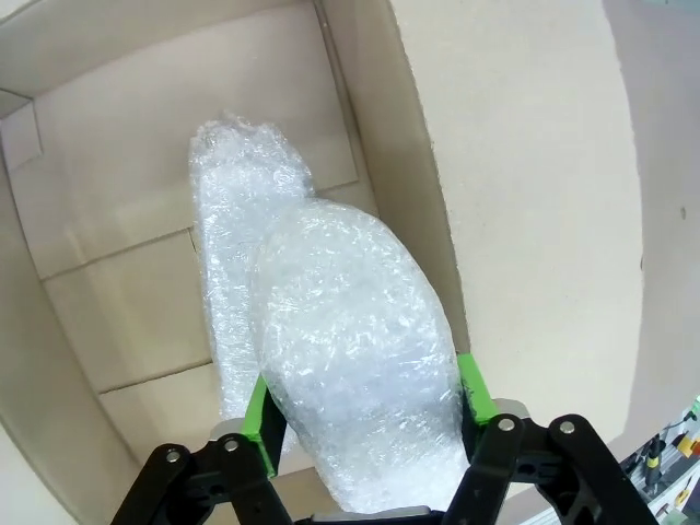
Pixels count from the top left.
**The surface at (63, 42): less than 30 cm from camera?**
Yes

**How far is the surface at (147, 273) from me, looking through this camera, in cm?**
24.0 cm

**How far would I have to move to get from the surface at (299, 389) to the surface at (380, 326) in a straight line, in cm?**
3.1 cm

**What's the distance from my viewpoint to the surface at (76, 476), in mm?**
188 mm

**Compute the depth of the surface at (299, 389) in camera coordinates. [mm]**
115 mm

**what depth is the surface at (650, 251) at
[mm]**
331 mm

